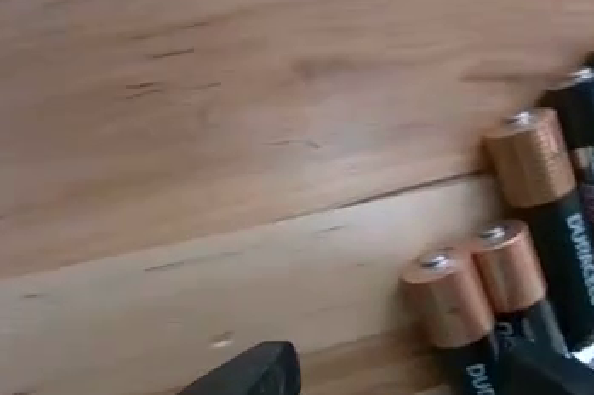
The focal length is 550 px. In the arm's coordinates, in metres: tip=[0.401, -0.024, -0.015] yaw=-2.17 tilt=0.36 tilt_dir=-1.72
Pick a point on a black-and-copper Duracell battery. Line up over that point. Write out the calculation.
Black-and-copper Duracell battery: pixel (526, 150)
Going straight down, the gripper lands at: (398, 364)
Offset right in the picture ≈ 0.018 m
Offset up in the picture ≈ 0.041 m
Picture right, in the arm's axes = (cos(yaw), sin(yaw)) = (cos(-2.17), sin(-2.17)) = (-0.564, -0.826)
Picture up, in the arm's axes = (-sin(yaw), cos(yaw)) = (0.826, -0.564)
Move = offset right × picture right + offset up × picture up = 0.018 × (-0.564, -0.826) + 0.041 × (0.826, -0.564) = (0.024, -0.038) m
Goal = tip + move = (0.401, -0.024) + (0.024, -0.038) = (0.425, -0.062) m
Distance to move = √(0.024² + (-0.038)²) = 0.045 m
Lined up before the move (within 0.02 m)? 0.045 ≥ 0.02, so no
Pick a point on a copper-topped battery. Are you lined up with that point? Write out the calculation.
Copper-topped battery: pixel (439, 278)
Going straight down, the gripper lands at: (398, 364)
Offset right in the picture ≈ 0.001 m
Offset up in the picture ≈ 0.020 m
Picture right, in the arm's axes = (cos(yaw), sin(yaw)) = (cos(-2.17), sin(-2.17)) = (-0.564, -0.826)
Picture up, in the arm's axes = (-sin(yaw), cos(yaw)) = (0.826, -0.564)
Move = offset right × picture right + offset up × picture up = 0.001 × (-0.564, -0.826) + 0.020 × (0.826, -0.564) = (0.016, -0.012) m
Goal = tip + move = (0.401, -0.024) + (0.016, -0.012) = (0.417, -0.036) m
Distance to move = √(0.016² + (-0.012)²) = 0.02000 m
Lined up (within 0.02 m)? 0.02000 ≥ 0.02, so no
